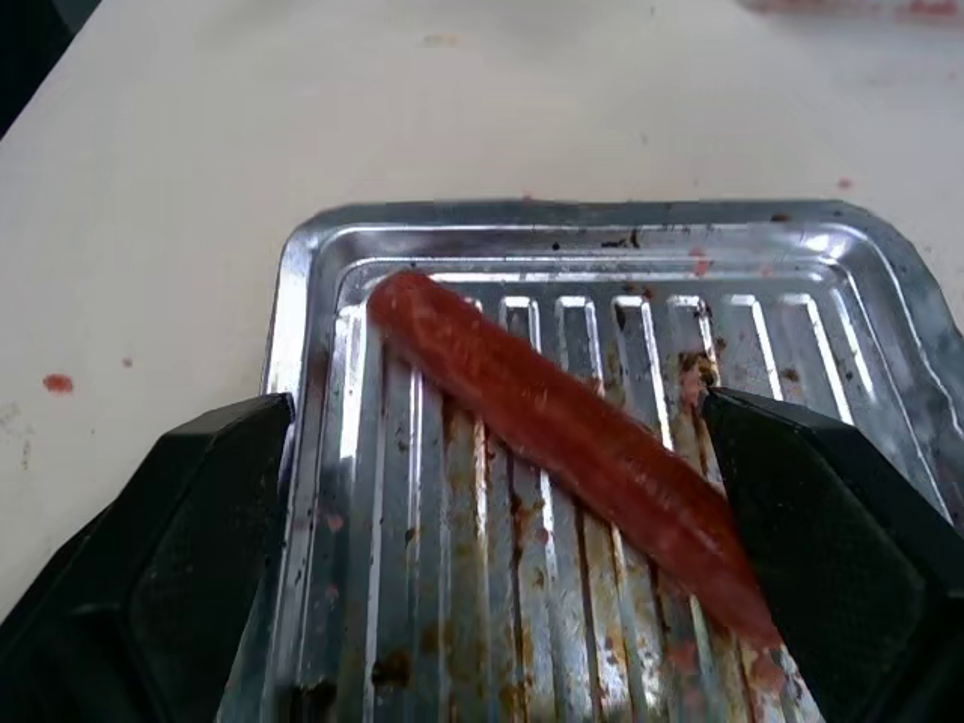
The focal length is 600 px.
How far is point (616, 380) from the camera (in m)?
0.126
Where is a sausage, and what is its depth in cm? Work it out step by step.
Location: (613, 466)
Edges: (561, 484), (621, 411)
Span in pixels = √((621 - 561)² + (484 - 411)²) = 94 px
True span ≈ 1.8 cm
Distance = focal length × true span / span in pixels = 600 × 1.8 / 94 = 11.5 cm
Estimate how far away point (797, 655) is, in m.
0.074
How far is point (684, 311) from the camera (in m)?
0.134
